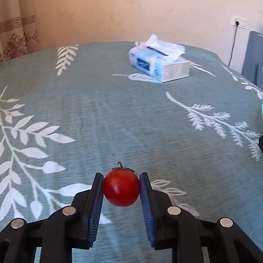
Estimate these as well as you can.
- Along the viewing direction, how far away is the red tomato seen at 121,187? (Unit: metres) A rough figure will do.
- approx. 0.11 m
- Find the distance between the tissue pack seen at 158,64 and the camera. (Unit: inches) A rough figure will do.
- approx. 13 in
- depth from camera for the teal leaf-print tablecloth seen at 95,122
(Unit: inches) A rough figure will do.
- approx. 10 in
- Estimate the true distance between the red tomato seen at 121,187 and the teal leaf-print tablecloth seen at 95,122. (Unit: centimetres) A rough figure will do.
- approx. 16 cm
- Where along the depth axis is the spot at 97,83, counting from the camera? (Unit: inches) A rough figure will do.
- approx. 13 in
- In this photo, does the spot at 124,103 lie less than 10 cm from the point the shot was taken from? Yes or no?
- no
